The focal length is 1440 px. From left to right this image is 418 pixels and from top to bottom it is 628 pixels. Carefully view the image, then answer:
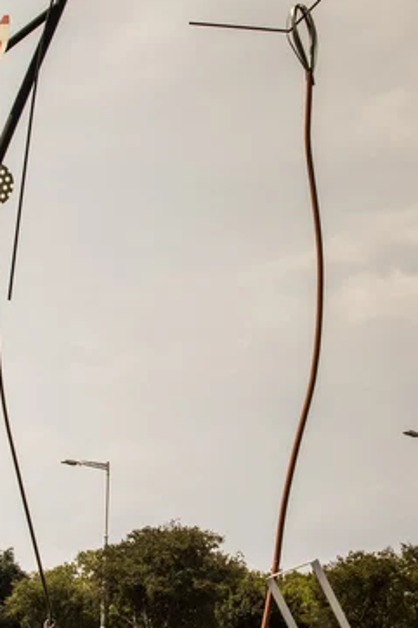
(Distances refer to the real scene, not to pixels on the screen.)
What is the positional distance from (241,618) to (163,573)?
17.1 feet

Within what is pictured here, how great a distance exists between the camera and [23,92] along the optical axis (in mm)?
16381

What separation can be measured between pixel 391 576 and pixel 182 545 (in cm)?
975

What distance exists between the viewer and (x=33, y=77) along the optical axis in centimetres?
1632

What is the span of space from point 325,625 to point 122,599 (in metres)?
8.67

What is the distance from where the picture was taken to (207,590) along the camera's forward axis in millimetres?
58062

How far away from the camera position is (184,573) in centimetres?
5767

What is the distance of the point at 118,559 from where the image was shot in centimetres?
5897

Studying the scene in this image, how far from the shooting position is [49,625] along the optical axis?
15.0 metres

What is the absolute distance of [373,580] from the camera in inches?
2037

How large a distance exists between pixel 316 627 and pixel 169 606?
241 inches

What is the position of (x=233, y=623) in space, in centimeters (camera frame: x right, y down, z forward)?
(102, 1307, 6099)

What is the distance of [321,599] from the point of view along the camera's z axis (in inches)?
2136

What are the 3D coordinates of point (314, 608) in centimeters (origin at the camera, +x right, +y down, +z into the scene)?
(416, 1158, 5696)

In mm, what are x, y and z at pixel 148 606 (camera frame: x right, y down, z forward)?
(-2455, 11817, 58304)

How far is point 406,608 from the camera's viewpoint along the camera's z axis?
52.1 metres
